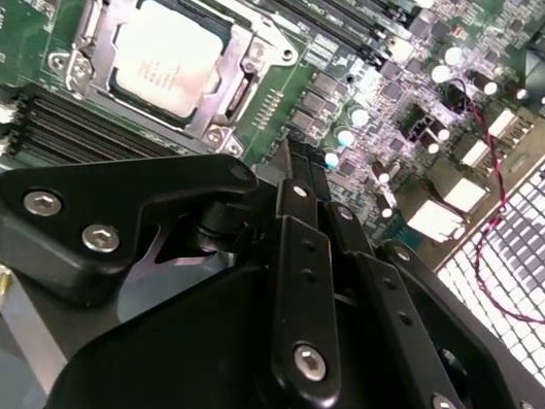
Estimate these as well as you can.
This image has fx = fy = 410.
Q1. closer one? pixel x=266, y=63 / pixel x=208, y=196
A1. pixel x=208, y=196

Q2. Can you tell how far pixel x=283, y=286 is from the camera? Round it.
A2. 8 centimetres

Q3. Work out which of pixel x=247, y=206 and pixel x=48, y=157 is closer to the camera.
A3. pixel x=247, y=206

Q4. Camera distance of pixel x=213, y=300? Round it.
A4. 8 centimetres

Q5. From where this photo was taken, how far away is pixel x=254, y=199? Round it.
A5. 11 centimetres

